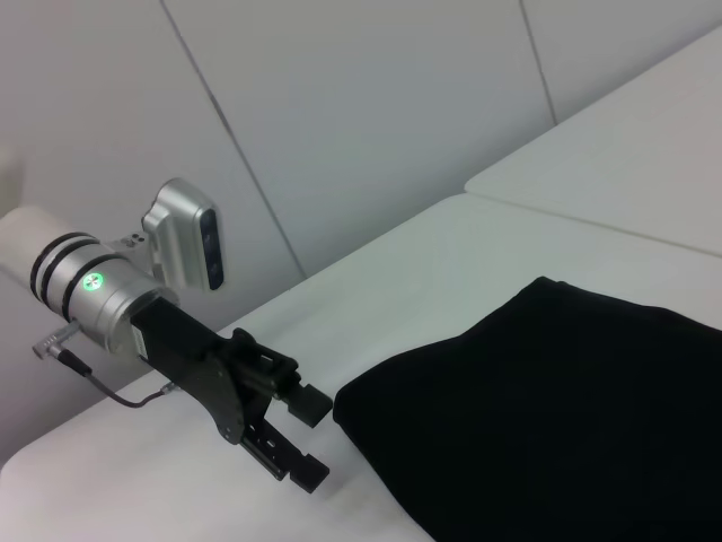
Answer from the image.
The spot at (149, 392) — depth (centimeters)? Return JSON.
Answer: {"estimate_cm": 72}
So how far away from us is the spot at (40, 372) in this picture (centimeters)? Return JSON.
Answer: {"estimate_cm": 77}
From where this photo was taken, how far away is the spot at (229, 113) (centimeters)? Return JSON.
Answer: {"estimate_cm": 77}
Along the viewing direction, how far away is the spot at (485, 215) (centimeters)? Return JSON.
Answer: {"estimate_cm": 75}
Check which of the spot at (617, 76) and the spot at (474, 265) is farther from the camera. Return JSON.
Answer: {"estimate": "spot at (617, 76)"}
